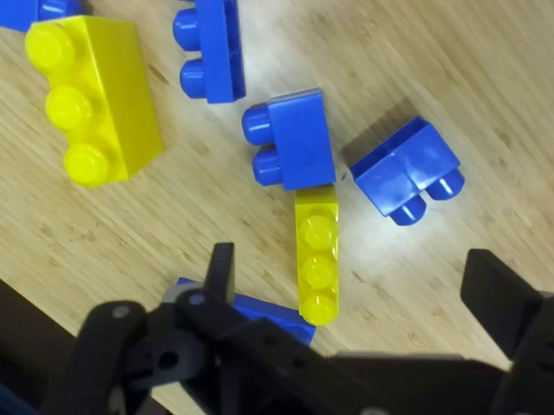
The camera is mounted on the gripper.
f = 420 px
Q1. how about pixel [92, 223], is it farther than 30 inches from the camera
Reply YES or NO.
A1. NO

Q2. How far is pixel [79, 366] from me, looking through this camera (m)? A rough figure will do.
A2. 0.09 metres

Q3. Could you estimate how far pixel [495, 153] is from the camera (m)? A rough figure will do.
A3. 0.32 metres

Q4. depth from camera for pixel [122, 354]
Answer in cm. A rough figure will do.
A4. 9 centimetres

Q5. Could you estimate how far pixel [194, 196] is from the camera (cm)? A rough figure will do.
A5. 34 centimetres

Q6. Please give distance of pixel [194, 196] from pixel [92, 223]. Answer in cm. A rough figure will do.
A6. 9 centimetres

